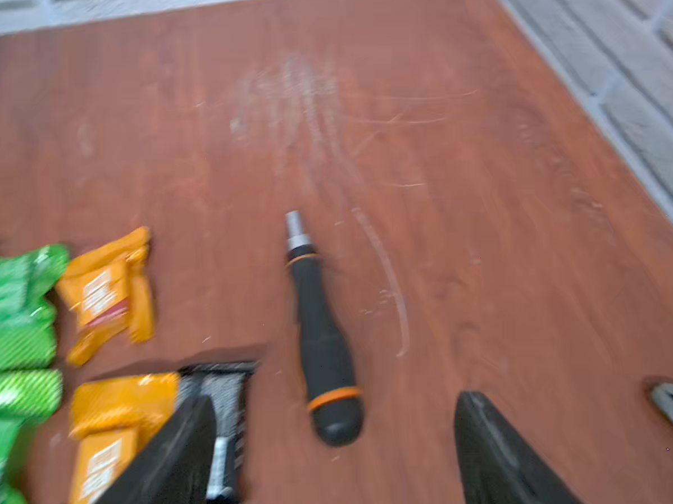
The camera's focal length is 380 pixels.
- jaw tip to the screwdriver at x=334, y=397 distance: 133 mm.
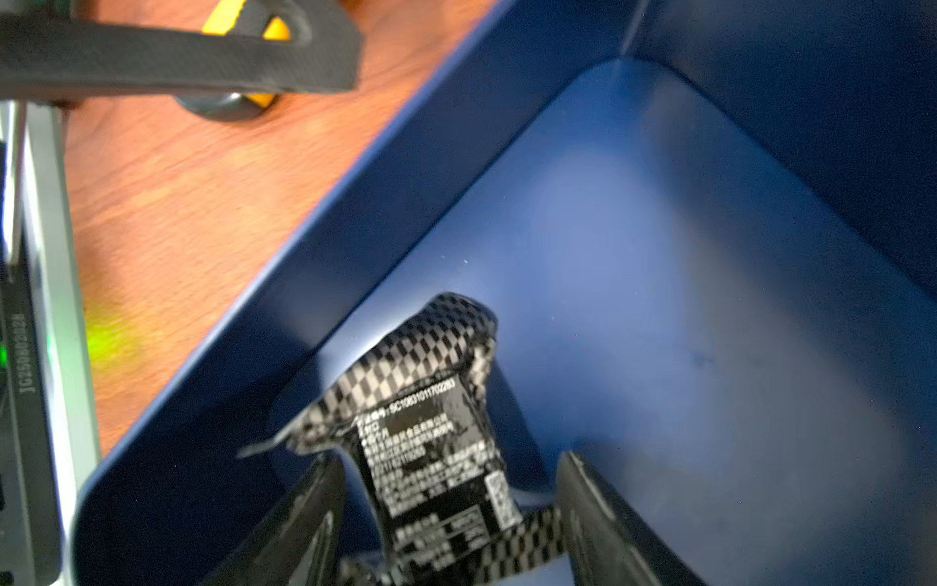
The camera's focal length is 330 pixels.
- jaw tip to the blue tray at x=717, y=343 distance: 83 mm.
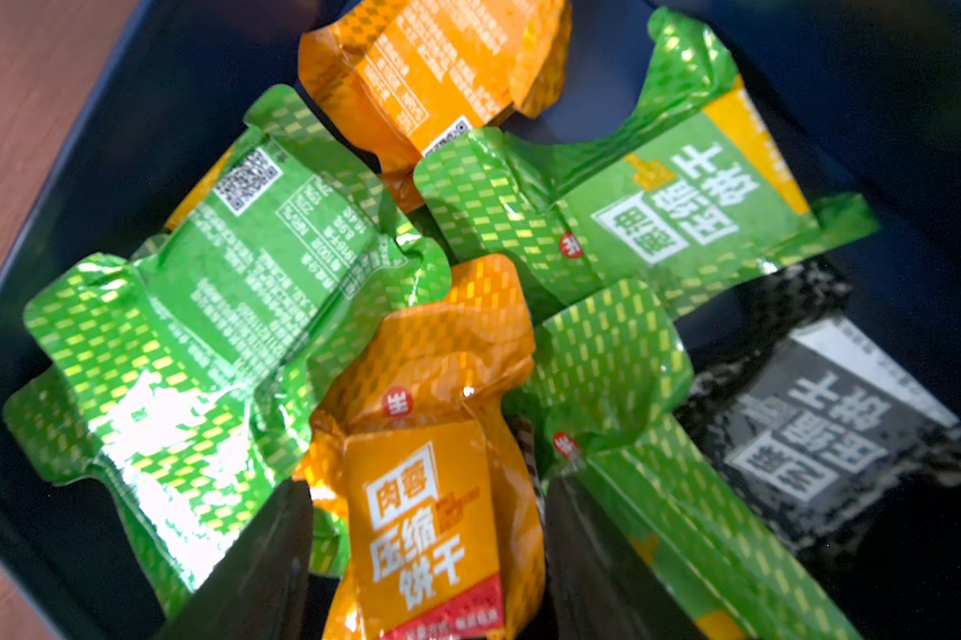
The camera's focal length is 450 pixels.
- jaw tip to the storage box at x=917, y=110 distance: 110 mm.
